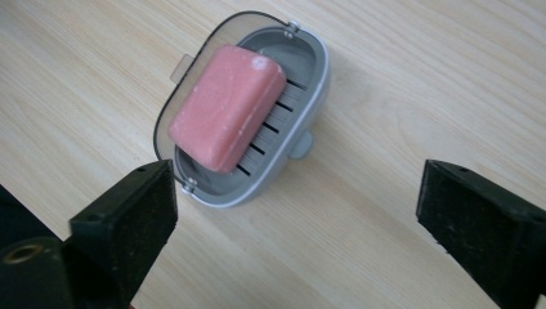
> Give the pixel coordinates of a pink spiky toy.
No pink spiky toy in view, so I can't say.
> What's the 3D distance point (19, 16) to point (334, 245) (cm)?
35.2 centimeters
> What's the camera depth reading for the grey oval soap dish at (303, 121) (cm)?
17.9 centimeters
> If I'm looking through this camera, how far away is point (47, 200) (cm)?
24.9 centimeters
